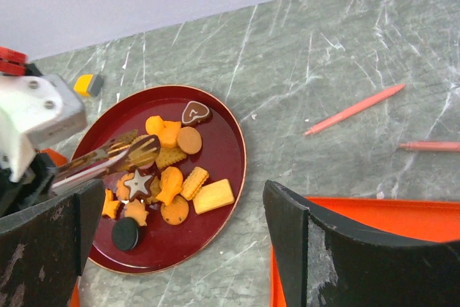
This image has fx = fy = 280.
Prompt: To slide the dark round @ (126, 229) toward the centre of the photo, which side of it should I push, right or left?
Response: left

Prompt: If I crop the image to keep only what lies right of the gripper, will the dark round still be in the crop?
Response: no

